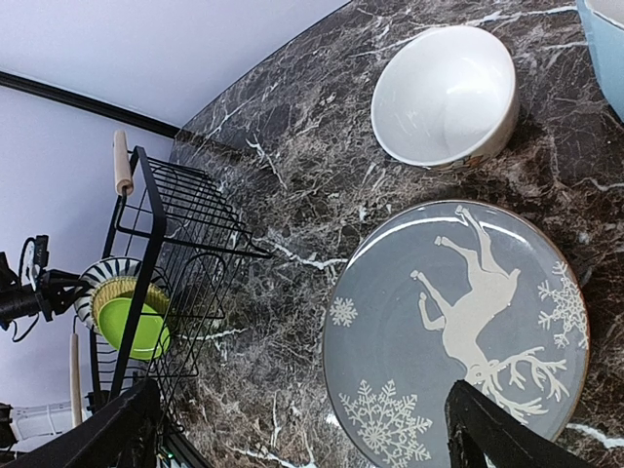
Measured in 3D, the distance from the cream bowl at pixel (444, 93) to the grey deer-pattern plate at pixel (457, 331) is 7.4 in.
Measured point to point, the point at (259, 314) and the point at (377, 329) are 7.3 in apart.
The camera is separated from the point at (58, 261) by 28.1 in.
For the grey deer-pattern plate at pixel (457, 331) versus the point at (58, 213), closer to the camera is the grey deer-pattern plate at pixel (457, 331).
